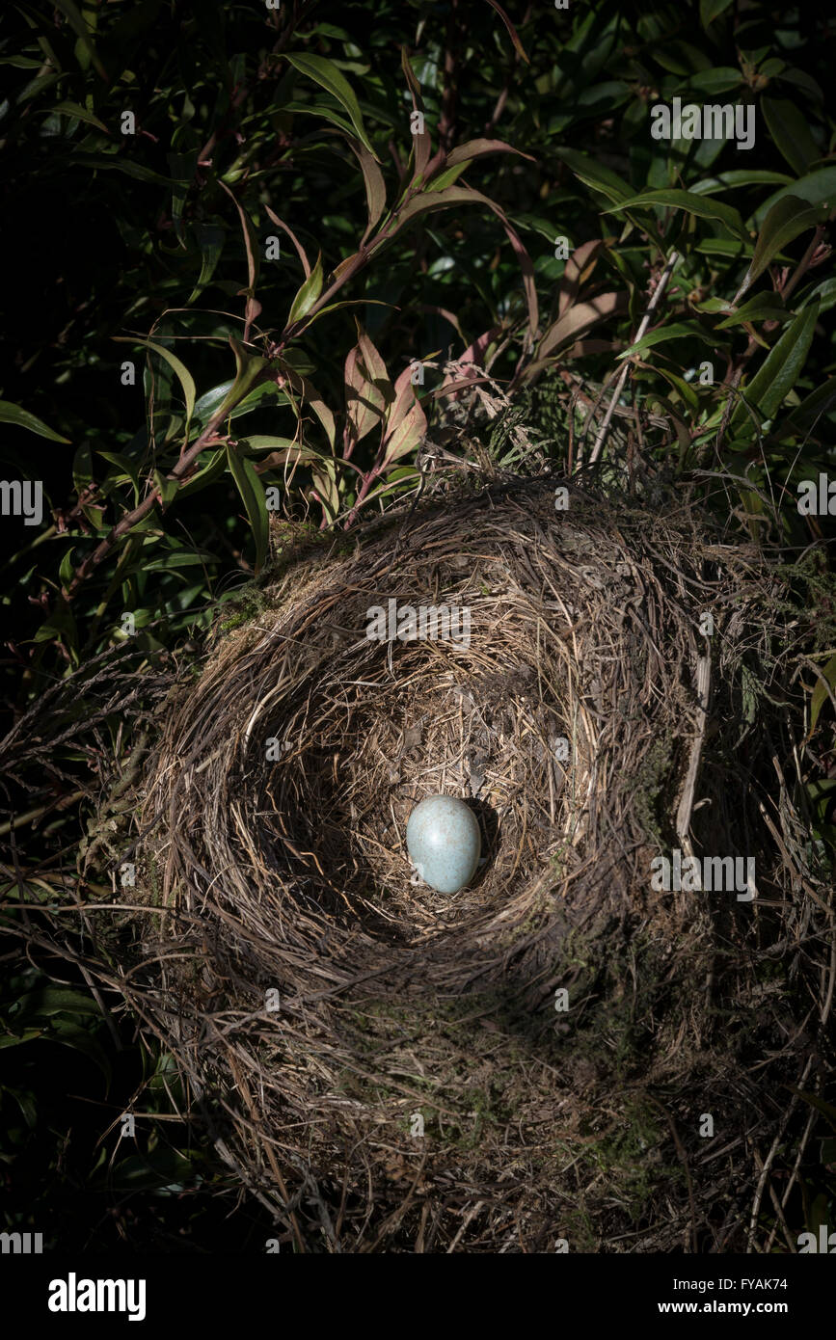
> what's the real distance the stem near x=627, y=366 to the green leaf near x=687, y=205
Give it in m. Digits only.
0.046
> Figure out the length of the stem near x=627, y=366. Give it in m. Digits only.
0.069
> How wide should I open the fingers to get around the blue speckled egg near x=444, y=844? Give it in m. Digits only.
0.022
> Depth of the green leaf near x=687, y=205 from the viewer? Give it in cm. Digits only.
31.9
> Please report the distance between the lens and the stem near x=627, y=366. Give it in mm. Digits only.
339
